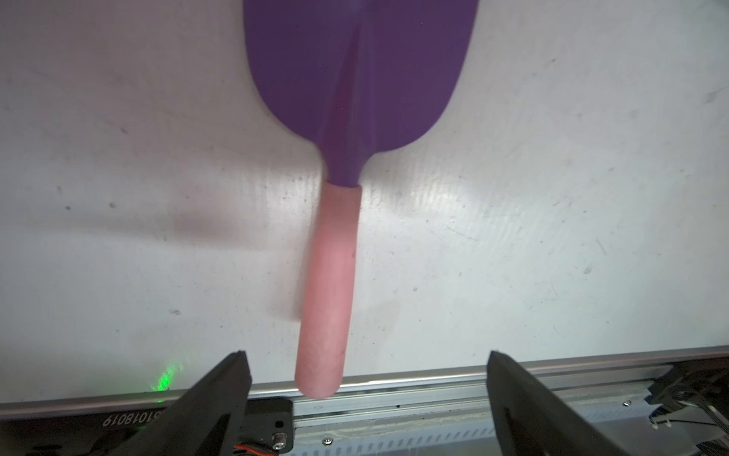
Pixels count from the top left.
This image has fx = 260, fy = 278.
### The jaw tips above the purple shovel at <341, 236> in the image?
No.

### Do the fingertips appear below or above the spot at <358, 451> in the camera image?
In the camera image, the fingertips are above the spot at <358, 451>.

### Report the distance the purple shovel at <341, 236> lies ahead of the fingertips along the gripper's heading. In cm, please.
About 3.0 cm along the axis.

